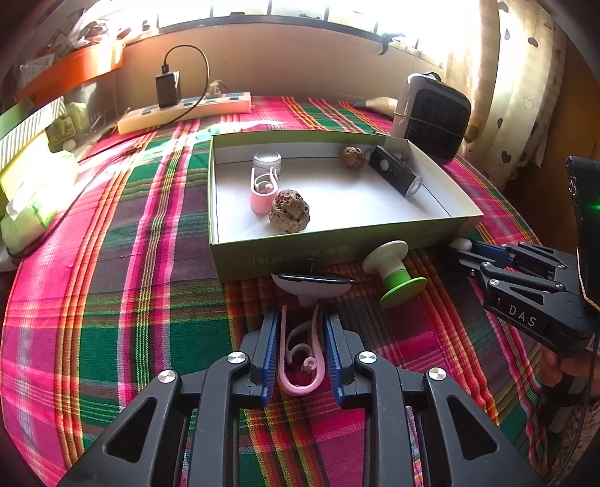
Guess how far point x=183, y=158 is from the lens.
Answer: 22.6 centimeters
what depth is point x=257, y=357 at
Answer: 7.8 centimeters
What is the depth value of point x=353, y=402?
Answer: 6.3 centimeters
